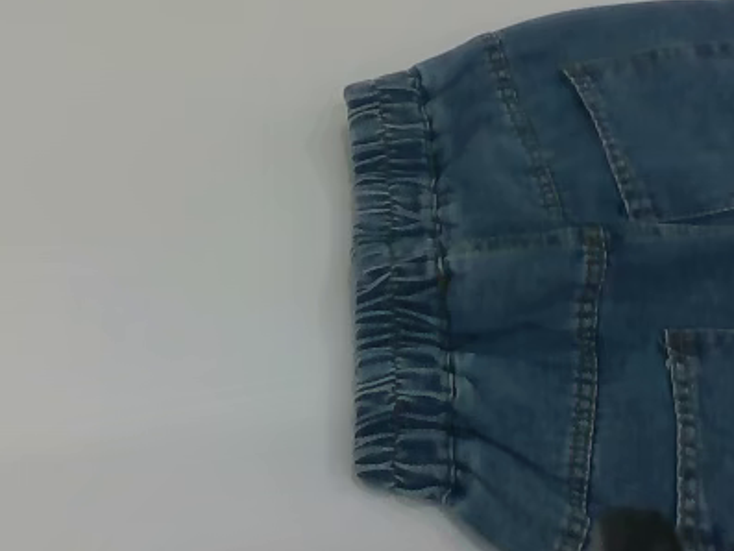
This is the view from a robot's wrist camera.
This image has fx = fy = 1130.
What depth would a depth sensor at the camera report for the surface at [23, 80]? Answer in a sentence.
It's roughly 67.0 cm from the lens.

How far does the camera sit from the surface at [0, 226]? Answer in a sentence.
That's 59.5 cm.

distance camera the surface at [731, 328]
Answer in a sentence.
The camera is 51.8 cm from the surface at [731, 328].

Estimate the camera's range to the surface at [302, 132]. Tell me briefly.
About 63.6 cm.

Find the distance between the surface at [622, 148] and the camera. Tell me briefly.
60.3 cm from the camera.

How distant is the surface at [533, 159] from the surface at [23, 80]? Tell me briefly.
Approximately 29.6 cm.

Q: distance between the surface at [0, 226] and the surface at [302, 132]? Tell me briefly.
About 16.5 cm apart.

